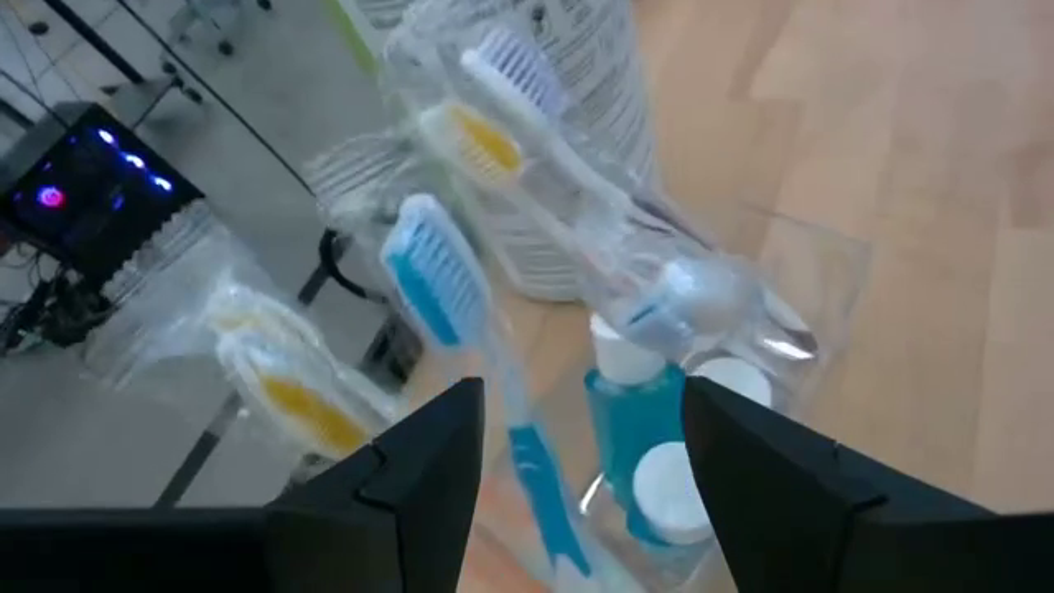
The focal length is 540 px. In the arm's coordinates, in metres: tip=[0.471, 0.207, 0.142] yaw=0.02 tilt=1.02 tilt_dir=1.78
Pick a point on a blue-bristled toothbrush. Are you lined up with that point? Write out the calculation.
Blue-bristled toothbrush: at (519, 445)
Where the gripper would land if it went straight down: (662, 545)
Error right in the picture ≈ -0.024 m
Error up in the picture ≈ 0.003 m
Picture right, in the arm's axes = (cos(yaw), sin(yaw)) = (cos(0.02), sin(0.02)) = (1.000, 0.020)
Picture up, in the arm's axes = (-sin(yaw), cos(yaw)) = (-0.020, 1.000)
Move = error right × picture right + error up × picture up = -0.024 × (1.000, 0.020) + 0.003 × (-0.020, 1.000) = (-0.024, 0.003) m
Target = tip + move = (0.471, 0.207) + (-0.024, 0.003) = (0.447, 0.210) m
Distance to move = √((-0.024)² + 0.003²) = 0.024 m
Lined up (within 0.02 m)? 0.024 ≥ 0.02, so no
